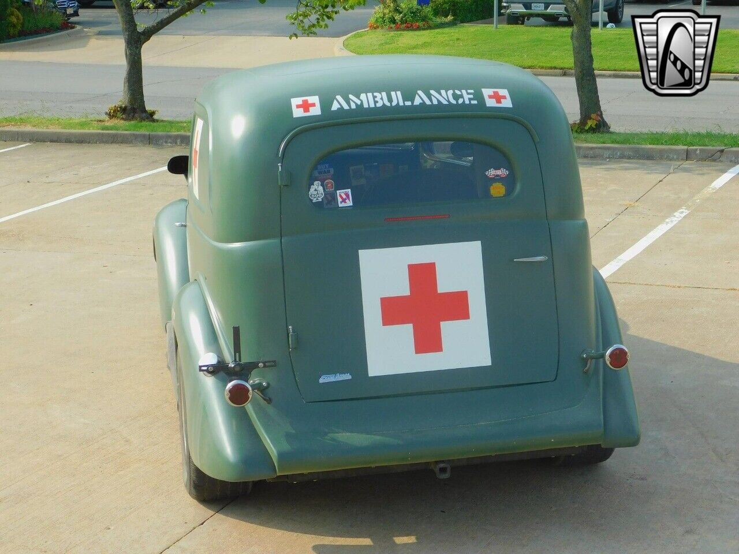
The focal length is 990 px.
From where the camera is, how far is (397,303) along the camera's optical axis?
13.5 ft

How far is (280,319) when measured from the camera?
4074 millimetres

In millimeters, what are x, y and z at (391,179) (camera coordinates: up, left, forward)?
(414, -92, 4219)

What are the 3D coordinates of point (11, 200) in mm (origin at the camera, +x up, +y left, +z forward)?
(814, 3814, 10562)

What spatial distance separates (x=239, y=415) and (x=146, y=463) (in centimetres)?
107

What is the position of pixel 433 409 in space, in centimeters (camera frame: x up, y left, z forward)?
(-55, -26, 412)

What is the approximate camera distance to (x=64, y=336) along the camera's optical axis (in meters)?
6.70

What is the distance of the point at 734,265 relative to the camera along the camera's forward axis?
7.65 m

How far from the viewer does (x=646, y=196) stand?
989cm

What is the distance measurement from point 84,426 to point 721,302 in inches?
170

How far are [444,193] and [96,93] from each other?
16.1 meters

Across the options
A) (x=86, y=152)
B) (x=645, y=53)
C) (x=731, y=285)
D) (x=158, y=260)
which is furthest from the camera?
(x=645, y=53)

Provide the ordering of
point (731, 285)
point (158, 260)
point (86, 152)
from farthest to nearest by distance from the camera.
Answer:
point (86, 152) > point (731, 285) > point (158, 260)

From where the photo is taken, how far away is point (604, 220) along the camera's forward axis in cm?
909

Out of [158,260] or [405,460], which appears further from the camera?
[158,260]

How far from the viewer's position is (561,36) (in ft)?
77.2

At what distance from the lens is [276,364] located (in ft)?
13.3

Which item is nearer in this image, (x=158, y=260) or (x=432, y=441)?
(x=432, y=441)

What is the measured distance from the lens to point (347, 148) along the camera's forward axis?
4145 millimetres

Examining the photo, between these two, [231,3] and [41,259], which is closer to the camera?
[41,259]

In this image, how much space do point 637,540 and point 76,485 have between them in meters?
2.57

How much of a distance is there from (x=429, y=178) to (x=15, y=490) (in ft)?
7.99

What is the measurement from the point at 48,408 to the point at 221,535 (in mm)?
1820
